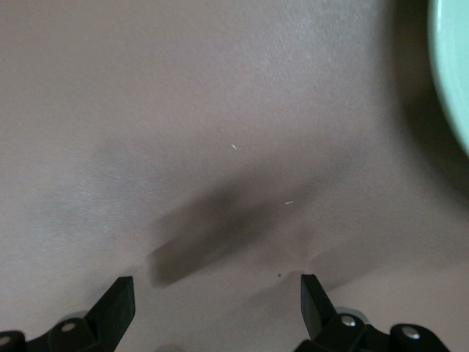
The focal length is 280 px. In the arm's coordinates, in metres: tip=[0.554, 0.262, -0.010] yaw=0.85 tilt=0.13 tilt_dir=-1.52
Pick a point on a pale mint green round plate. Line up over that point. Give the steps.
Pale mint green round plate: at (448, 20)
Spot straight below the gripper: (217, 280)
Offset right in the image ≈ 0.091 m
Offset up in the image ≈ 0.125 m
Image right, in the arm's axes = (cos(yaw), sin(yaw)) = (cos(0.85), sin(0.85)) = (0.660, 0.751)
Image up, in the arm's axes = (-sin(yaw), cos(yaw)) = (-0.751, 0.660)
Move = offset right · image right + offset up · image up = 0.091 · (0.660, 0.751) + 0.125 · (-0.751, 0.660) = (-0.034, 0.151) m
New position = tip + move = (0.554, 0.262) + (-0.034, 0.151) = (0.520, 0.413) m
Length of the move = √((-0.034)² + 0.151²) = 0.155 m
Lined up before moving (within 0.02 m)? 0.155 ≥ 0.02, so no
